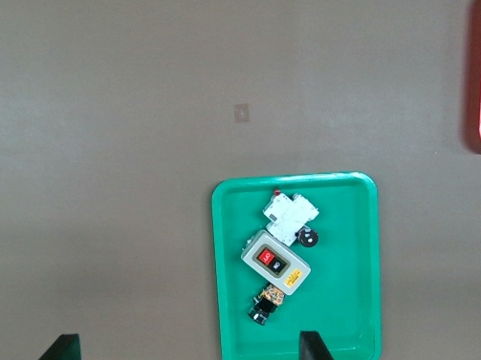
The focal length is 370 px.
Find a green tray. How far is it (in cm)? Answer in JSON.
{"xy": [337, 303], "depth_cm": 62.6}
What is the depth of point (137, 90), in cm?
59.6
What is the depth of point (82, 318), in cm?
62.9
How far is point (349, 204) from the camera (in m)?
0.61
